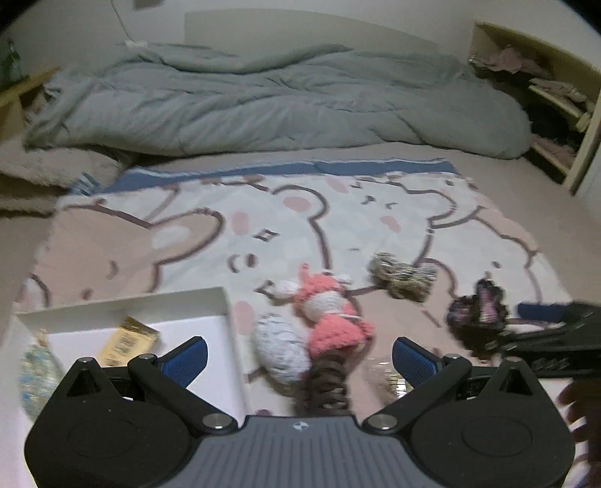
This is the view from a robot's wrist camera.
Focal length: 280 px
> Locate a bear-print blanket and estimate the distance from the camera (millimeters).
338,225, 451 mm
